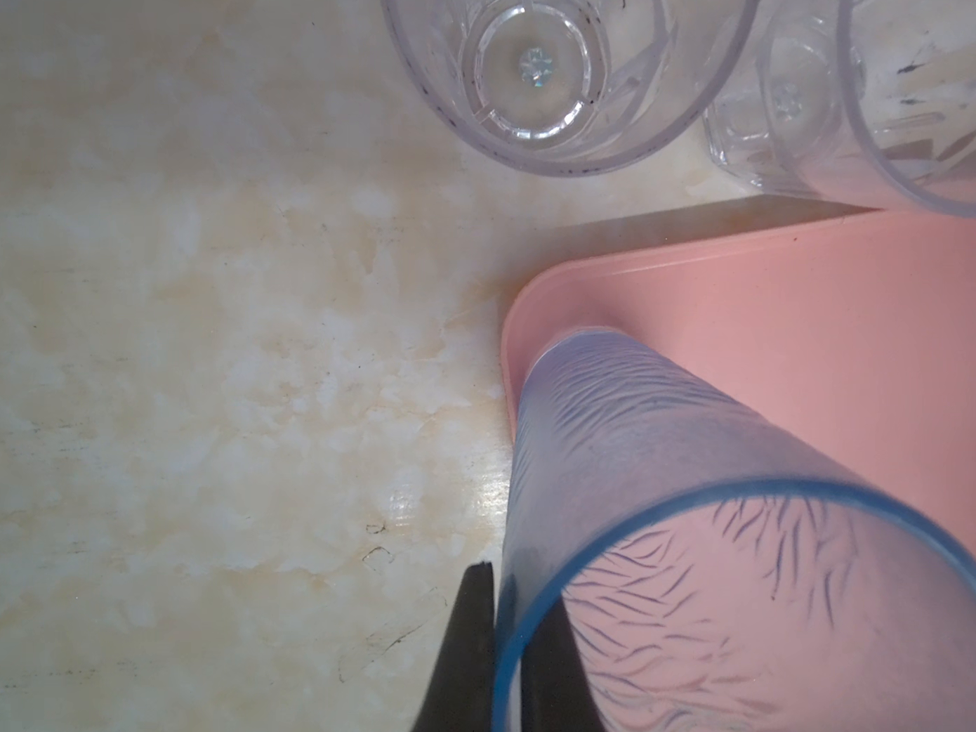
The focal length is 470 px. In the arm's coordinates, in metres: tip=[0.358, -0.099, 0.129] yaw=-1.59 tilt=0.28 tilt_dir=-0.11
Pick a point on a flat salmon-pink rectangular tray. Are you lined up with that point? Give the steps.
Flat salmon-pink rectangular tray: pixel (913, 303)
Spot straight below the gripper: (489, 393)
Gap right in the image ≈ 0.190 m
Gap up in the image ≈ 0.038 m
Image right, in the arm's axes = (cos(yaw), sin(yaw)) = (cos(-1.59), sin(-1.59)) = (-0.019, -1.000)
Image up, in the arm's axes = (-sin(yaw), cos(yaw)) = (1.000, -0.019)
Move = gap right × image right + gap up × image up = 0.190 × (-0.019, -1.000) + 0.038 × (1.000, -0.019) = (0.034, -0.191) m
Target = tip + move = (0.358, -0.099) + (0.034, -0.191) = (0.392, -0.290) m
Distance to move = √(0.034² + (-0.191)²) = 0.194 m
Lined up (within 0.02 m)? 0.194 ≥ 0.02, so no
